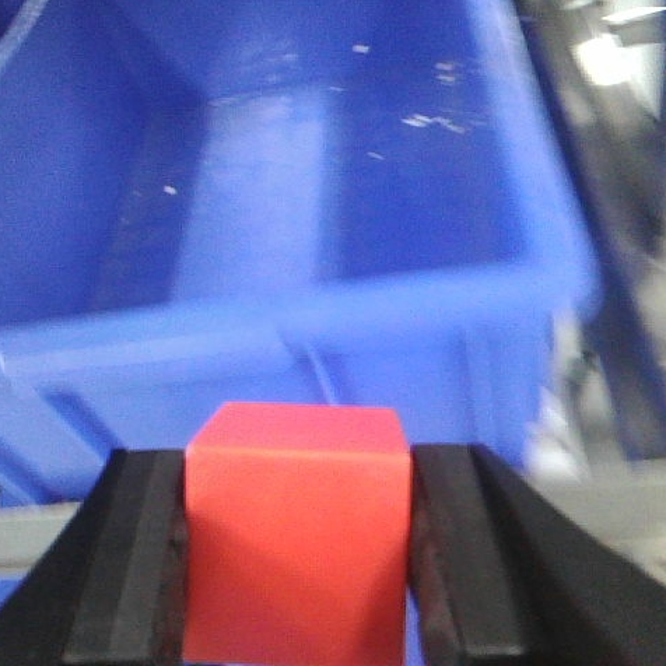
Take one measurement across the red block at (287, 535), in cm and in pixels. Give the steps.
Real size ~ 3.2 cm
Endpoints: (188, 532), (408, 539)
Apparent size = sqrt((408 - 188)**2 + (539 - 532)**2) = 220 px
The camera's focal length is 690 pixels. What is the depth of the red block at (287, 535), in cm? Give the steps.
Distance from the camera = focal length * real size / apparent size = 690 * 3.2 / 220 = 10.0 cm
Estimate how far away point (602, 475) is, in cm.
35.0
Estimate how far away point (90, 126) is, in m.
0.612
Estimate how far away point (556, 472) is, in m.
0.379
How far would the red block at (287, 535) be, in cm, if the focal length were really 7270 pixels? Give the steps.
Distance from the camera = focal length * real size / apparent size = 7270 * 3.2 / 220 = 105.7 cm
